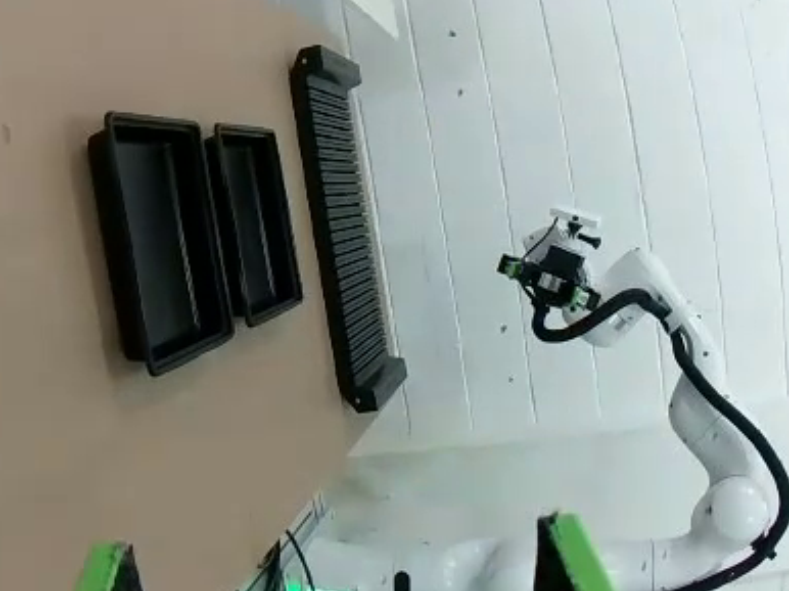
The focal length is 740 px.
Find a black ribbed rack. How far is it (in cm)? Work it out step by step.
Location: (323, 76)
Opposite edges: (319, 45), (377, 409)
Size in the image = sqrt((377 - 319)^2 + (409 - 45)^2) = 369 px
Real size ≈ 47.6 cm
Distance = focal length * real size / size in the image = 740 * 47.6 / 369 = 95.5 cm
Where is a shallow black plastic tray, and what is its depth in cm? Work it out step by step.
Location: (146, 158)
Opposite edges: (140, 116), (181, 364)
Size in the image = sqrt((181 - 140)^2 + (364 - 116)^2) = 251 px
Real size ≈ 19.3 cm
Distance = focal length * real size / size in the image = 740 * 19.3 / 251 = 56.9 cm
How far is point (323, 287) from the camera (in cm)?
93.8
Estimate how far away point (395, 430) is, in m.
2.25
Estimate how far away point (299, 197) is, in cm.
88.6
